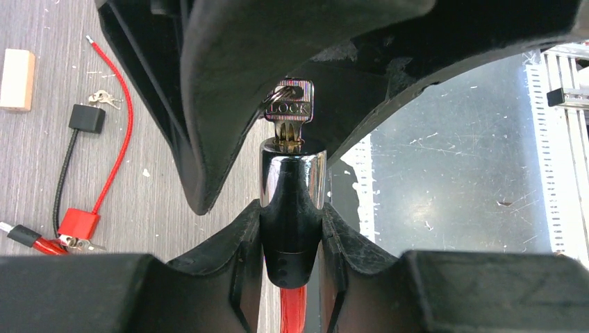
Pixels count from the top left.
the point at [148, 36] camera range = 7.9 centimetres
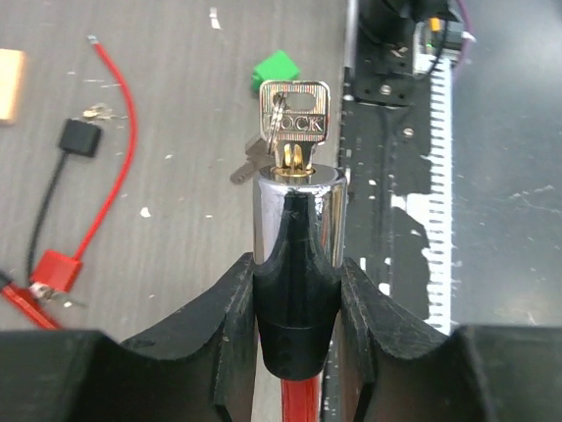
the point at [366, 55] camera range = 48.0 centimetres
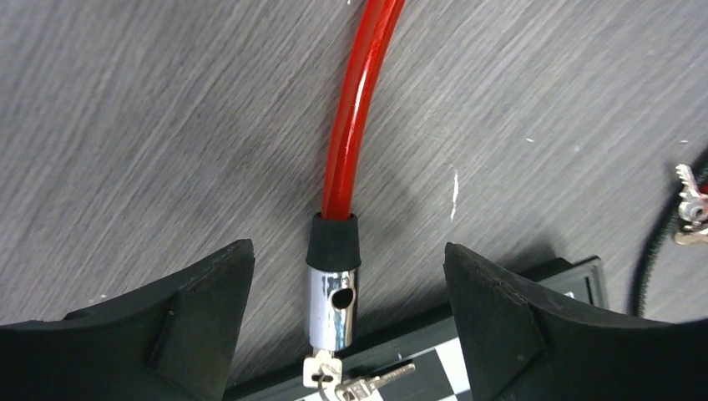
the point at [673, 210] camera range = 18.2 centimetres
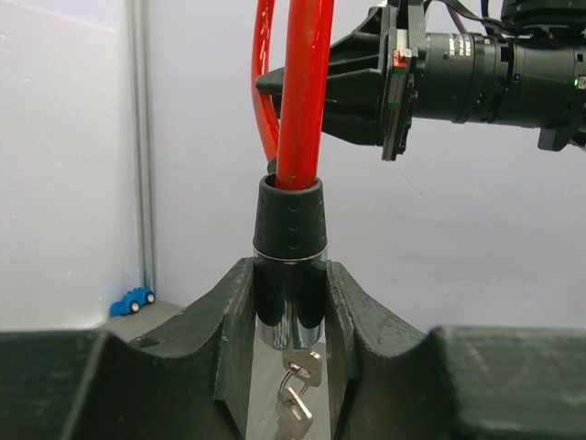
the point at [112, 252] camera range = 84.4 centimetres
